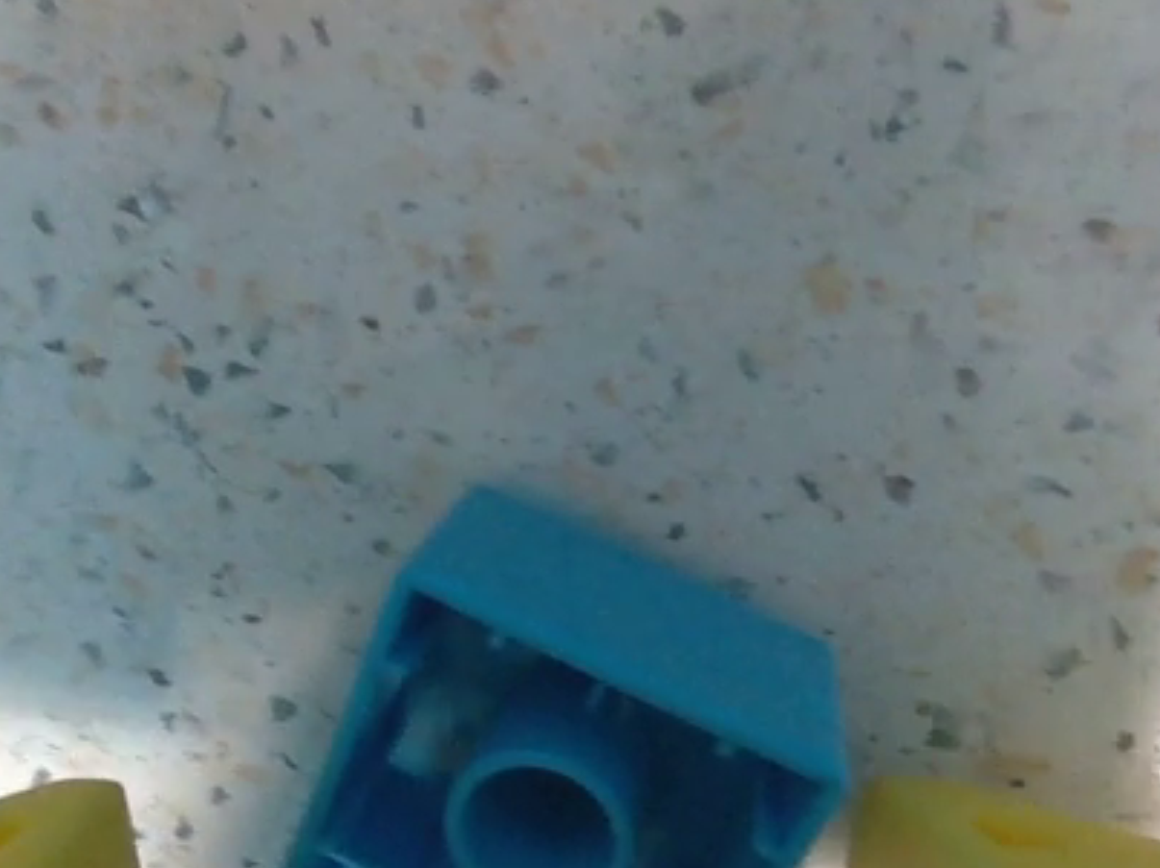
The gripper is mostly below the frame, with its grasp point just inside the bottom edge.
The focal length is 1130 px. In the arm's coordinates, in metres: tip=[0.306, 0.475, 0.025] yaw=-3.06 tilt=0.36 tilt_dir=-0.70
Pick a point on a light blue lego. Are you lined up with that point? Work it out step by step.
Light blue lego: pixel (581, 774)
Going straight down, the gripper lands at: (491, 837)
Offset right in the image: about 0.009 m
Offset up in the image: about 0.014 m
Image right, in the arm's axes = (cos(yaw), sin(yaw)) = (cos(-3.06), sin(-3.06)) = (-0.997, -0.082)
Image up, in the arm's axes = (-sin(yaw), cos(yaw)) = (0.082, -0.997)
Move = offset right * image right + offset up * image up = 0.009 * (-0.997, -0.082) + 0.014 * (0.082, -0.997) = (-0.008, -0.015) m
Goal = tip + move = (0.306, 0.475) + (-0.008, -0.015) = (0.298, 0.460) m
Length of the move = sqrt((-0.008)^2 + (-0.015)^2) = 0.017 m
Lined up (within 0.02 m)? 0.017 < 0.02, so yes
